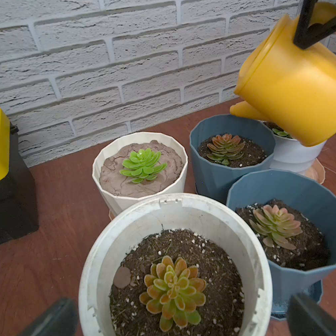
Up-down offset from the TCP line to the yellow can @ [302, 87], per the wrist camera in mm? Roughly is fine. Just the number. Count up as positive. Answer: +58
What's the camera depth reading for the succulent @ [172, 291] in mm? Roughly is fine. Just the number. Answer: 212
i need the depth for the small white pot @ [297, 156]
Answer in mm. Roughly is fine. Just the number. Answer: 378
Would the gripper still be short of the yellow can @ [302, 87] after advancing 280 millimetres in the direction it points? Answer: No.
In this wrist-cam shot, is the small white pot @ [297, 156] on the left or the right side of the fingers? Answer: right
